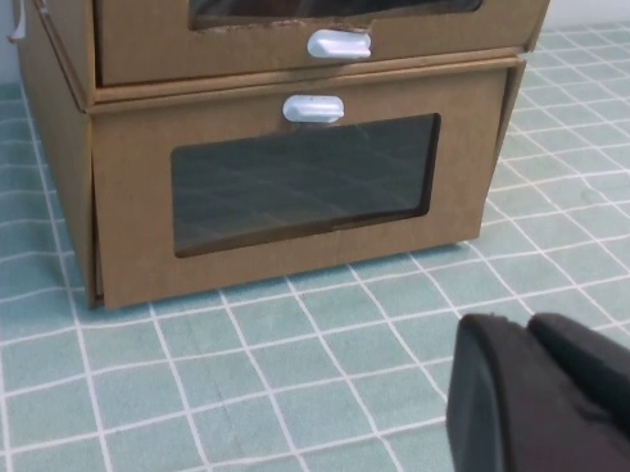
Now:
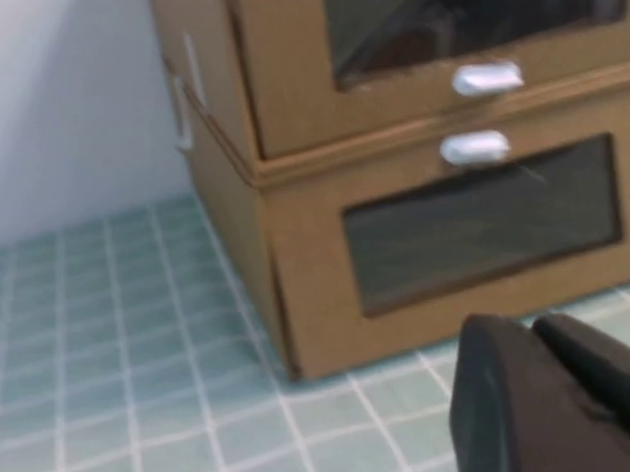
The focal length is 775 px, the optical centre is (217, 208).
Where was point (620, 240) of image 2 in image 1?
[423, 213]
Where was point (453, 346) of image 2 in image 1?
[257, 292]
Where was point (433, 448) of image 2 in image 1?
[217, 391]
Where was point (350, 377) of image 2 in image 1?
[152, 310]
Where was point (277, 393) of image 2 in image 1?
[75, 318]
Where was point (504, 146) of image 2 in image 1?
[340, 113]
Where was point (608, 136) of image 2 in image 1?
[436, 118]
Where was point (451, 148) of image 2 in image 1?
[291, 106]
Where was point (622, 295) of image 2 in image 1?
[414, 261]
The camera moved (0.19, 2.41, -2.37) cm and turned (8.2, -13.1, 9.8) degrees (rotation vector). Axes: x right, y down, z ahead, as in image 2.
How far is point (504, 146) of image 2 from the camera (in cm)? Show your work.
Match in image 1: (340, 113)
Lens distortion: small
With the camera's turn undone = (340, 113) rotated by (-8.2, 13.1, -9.8) degrees = (519, 186)
Shift in y = 186 − 146 = 40 px
Pixels from centre = 186 − 208 = -22 px
Depth = (focal length × move down − pixels from centre × move ahead) / shift = (775 × 2.41 − (-22) × (-2.37)) / 40 = (1867.75 − 52.14) / 40 = 1815.61 / 40 = 45.4 cm
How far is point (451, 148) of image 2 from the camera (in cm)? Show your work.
Match in image 1: (291, 106)
Lens distortion: small
With the camera's turn undone = (291, 106) rotated by (-8.2, 13.1, -9.8) degrees = (465, 188)
Shift in y = 188 − 148 = 40 px
Pixels from centre = 188 − 208 = -20 px
Depth = (focal length × move down − pixels from centre × move ahead) / shift = (775 × 2.41 − (-20) × (-2.37)) / 40 = (1867.75 − 47.4) / 40 = 1820.35 / 40 = 45.5 cm
